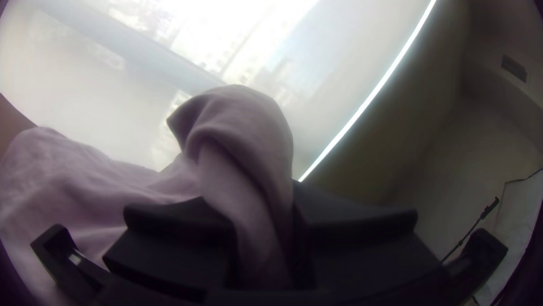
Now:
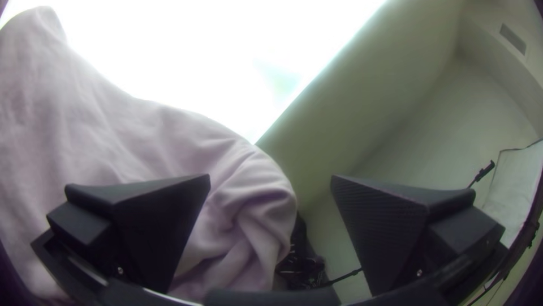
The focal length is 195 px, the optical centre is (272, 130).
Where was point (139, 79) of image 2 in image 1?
[166, 155]
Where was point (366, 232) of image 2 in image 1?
on the gripper
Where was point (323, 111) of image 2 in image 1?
[337, 177]
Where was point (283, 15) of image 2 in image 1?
[303, 97]
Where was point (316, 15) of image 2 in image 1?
[333, 94]
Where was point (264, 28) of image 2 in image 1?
[285, 110]
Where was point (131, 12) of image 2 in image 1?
[155, 90]
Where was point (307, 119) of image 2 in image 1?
[323, 186]
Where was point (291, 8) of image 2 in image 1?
[310, 90]
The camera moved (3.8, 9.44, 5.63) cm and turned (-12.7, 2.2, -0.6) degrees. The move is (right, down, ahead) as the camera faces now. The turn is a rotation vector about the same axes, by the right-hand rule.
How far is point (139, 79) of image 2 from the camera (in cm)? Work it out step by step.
In image 1: (166, 155)
Lens distortion: too large to triangulate
Depth by eye ≈ 41.2 cm
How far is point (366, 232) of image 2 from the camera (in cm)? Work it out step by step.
In image 1: it moves with the camera, so can't triangulate
Depth by eye ≈ 6.8 cm
